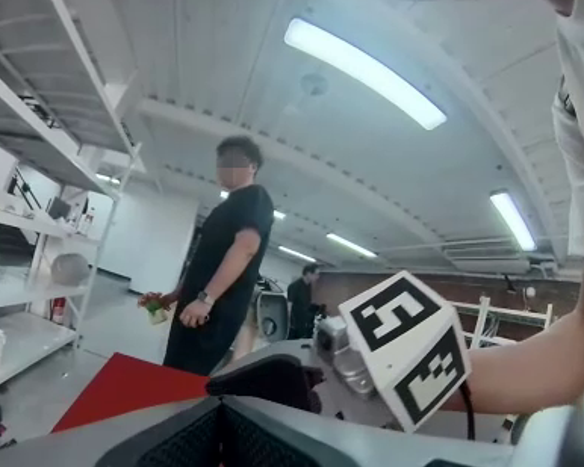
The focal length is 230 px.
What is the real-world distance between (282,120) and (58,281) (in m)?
2.75

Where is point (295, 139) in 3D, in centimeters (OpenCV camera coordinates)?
(8.1, -117.9, 294.2)

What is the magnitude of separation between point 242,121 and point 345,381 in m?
3.09

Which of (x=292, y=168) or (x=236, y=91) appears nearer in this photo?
(x=236, y=91)

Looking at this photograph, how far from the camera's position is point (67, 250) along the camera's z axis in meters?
1.44

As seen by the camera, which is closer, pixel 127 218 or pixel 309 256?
pixel 127 218

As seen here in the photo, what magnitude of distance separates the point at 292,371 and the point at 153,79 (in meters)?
3.12

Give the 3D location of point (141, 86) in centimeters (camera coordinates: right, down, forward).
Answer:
(-161.4, -186.7, 219.6)

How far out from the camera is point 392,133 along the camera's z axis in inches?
95.84

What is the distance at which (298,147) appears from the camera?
10.068 ft

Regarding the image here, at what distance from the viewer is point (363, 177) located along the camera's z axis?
333.0 centimetres

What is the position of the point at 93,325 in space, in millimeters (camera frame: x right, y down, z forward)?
(-2319, 1035, 1871)

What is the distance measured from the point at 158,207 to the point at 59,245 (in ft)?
12.69

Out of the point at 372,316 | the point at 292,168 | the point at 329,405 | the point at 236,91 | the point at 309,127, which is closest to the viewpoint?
the point at 329,405

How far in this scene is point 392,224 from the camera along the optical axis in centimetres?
432.4

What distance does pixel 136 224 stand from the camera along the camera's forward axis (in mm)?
4681

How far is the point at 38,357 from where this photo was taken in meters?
0.73

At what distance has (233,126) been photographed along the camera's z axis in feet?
9.19

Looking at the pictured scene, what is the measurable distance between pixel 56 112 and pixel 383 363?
2.24m

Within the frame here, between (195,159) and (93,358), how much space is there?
3.50 m

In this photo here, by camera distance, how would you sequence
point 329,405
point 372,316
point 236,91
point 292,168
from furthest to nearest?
point 292,168, point 236,91, point 372,316, point 329,405

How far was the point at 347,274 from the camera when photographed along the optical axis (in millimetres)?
6285

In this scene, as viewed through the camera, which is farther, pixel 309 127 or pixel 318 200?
pixel 318 200
